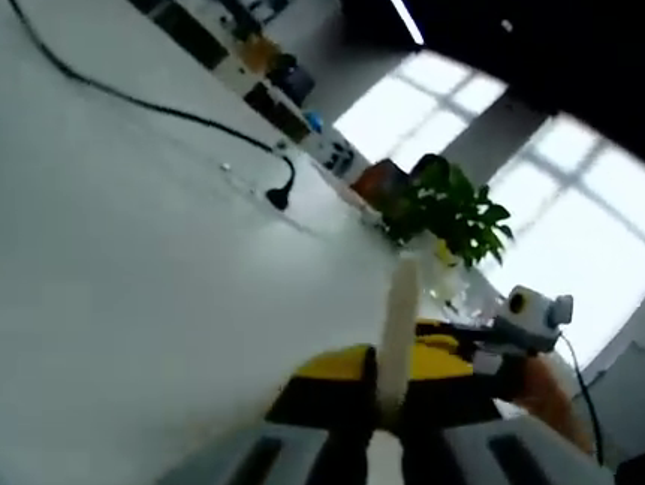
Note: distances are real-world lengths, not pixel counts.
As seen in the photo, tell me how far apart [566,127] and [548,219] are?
3.524 feet

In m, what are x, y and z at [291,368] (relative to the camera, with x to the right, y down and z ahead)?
(-0.029, 0.102, 0.241)

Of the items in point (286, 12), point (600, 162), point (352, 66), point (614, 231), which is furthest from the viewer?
point (352, 66)

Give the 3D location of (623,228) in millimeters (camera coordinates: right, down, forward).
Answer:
(2578, -39, 1790)

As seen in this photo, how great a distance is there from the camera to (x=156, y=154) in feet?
1.007

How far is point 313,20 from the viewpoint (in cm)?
421.8

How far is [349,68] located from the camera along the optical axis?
4.622 m

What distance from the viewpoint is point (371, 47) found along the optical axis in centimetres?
450.9

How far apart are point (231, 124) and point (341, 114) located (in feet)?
13.303

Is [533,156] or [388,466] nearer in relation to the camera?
[388,466]

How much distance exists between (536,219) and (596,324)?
1130 mm

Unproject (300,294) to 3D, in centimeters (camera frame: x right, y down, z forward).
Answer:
(-2.6, 5.8, 35.3)

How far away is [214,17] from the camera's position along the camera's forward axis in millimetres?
2176

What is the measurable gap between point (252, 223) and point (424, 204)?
29.93 inches

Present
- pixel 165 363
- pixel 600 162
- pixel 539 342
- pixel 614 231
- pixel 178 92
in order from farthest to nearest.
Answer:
pixel 600 162 → pixel 614 231 → pixel 178 92 → pixel 539 342 → pixel 165 363

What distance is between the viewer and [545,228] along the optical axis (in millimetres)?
2277

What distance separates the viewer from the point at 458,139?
120.27 inches

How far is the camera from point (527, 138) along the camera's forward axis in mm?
2579

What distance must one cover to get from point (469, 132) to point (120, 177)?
348.3cm

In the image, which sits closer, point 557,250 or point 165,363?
point 165,363

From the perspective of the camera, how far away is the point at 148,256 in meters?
0.208

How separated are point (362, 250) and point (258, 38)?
2.578m

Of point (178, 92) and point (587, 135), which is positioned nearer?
point (178, 92)
